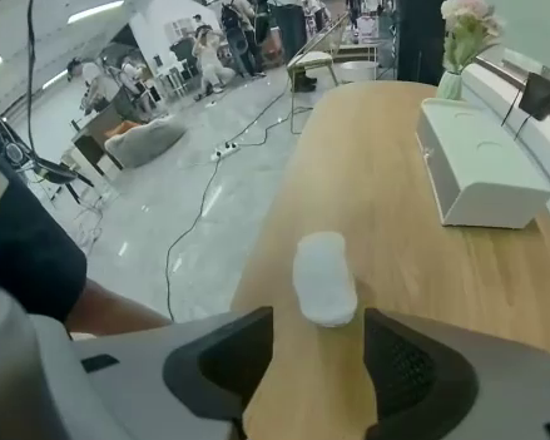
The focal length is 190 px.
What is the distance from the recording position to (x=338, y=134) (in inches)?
15.30

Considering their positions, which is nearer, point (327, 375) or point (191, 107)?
point (327, 375)

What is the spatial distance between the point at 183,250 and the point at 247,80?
3.38 m

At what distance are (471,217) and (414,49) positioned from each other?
6.439ft

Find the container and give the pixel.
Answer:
[326,278]

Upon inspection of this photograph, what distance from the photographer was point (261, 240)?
0.934 ft

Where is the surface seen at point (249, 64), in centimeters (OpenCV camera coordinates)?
(-58.1, -276.0, 288.5)

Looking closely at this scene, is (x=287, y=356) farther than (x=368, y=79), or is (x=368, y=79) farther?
(x=368, y=79)

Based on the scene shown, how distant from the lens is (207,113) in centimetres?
242.1

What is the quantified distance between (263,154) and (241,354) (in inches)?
52.82

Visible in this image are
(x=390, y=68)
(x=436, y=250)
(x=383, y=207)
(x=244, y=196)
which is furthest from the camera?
(x=390, y=68)

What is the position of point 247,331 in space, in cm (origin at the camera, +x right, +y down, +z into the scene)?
(-1.4, 4.9, 7.9)

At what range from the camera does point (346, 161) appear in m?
0.33

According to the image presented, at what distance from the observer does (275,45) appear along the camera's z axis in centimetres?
309.1

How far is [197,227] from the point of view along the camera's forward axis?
1.08 meters

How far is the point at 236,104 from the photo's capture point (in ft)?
7.44

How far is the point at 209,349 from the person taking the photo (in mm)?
61

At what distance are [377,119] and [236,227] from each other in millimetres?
795
